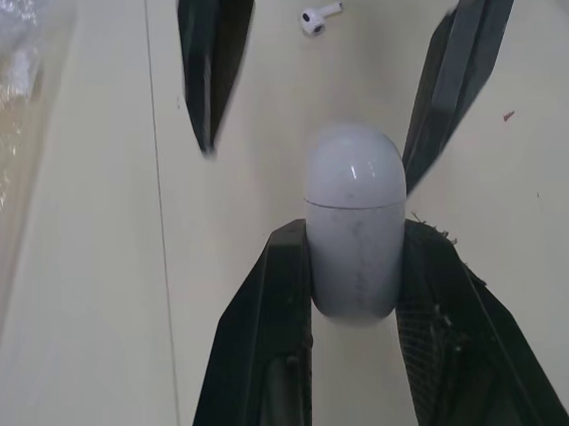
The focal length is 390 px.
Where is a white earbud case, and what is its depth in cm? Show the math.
Pixel: (354, 220)
Opposite edges: (355, 125), (355, 323)
Span in the image = 323 − 125 = 198 px
Real span ≈ 4.1 cm
Depth = focal length × real span ÷ span in the image = 390 × 4.1 ÷ 198 = 8.1 cm
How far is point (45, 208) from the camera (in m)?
0.321
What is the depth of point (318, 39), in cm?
27.2
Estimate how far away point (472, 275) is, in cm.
7.0
